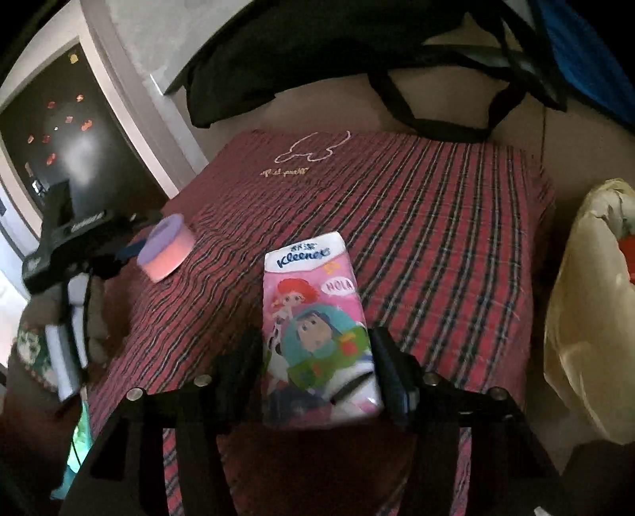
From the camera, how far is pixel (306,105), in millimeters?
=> about 356mm
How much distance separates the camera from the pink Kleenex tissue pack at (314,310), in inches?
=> about 4.8in
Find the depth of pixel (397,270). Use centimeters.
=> about 15.0cm
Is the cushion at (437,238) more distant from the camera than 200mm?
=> no
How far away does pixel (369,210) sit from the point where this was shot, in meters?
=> about 0.198m
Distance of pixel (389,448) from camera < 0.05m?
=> no
